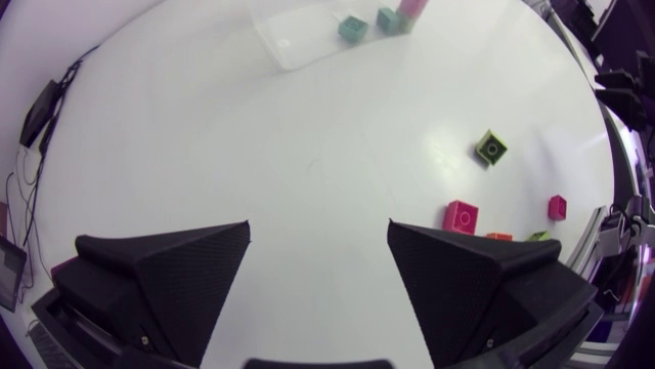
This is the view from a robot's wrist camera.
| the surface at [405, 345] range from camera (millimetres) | 181 |
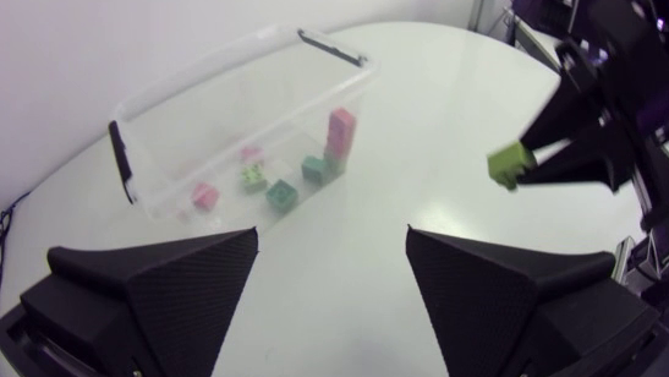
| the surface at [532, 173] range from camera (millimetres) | 155 |
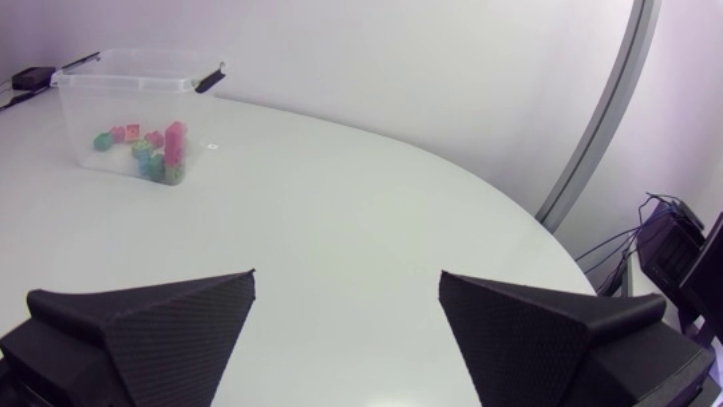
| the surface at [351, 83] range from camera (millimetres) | 733 |
